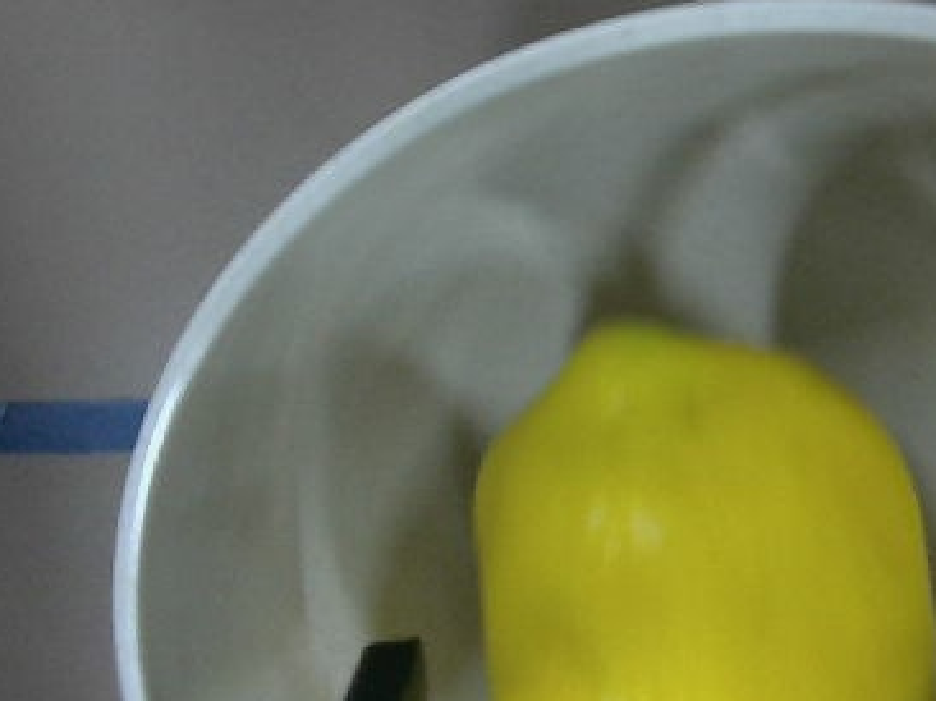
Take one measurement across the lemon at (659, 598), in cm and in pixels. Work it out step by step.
Physical size ≈ 5.5 cm
Edges: (484, 598), (929, 598)
Size in pixels = 929 - 484 = 445 px
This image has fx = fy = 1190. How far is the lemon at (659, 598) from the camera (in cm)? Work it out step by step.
Depth = focal length × physical size / size in pixels = 1190 × 5.5 / 445 = 14.7 cm
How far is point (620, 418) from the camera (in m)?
0.15
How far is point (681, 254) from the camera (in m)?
0.19
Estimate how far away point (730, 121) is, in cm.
18.4
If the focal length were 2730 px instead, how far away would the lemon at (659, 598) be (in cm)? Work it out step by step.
Depth = focal length × physical size / size in pixels = 2730 × 5.5 / 445 = 33.7 cm
